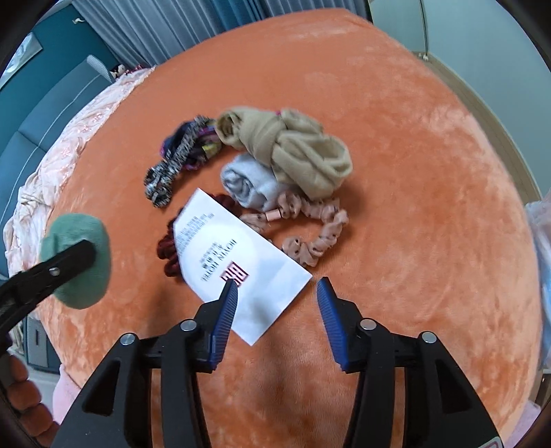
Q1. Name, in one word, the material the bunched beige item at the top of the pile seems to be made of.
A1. fabric

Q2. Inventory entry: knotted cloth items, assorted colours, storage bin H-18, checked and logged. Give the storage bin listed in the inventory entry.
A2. H-18

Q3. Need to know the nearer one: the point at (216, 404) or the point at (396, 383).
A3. the point at (396, 383)

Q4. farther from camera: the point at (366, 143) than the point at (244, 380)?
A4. yes

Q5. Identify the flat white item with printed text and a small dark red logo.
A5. It looks like a folded paper card or packet.

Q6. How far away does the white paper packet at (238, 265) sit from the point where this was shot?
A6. approx. 14.7 centimetres

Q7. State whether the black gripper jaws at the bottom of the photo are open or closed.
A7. open

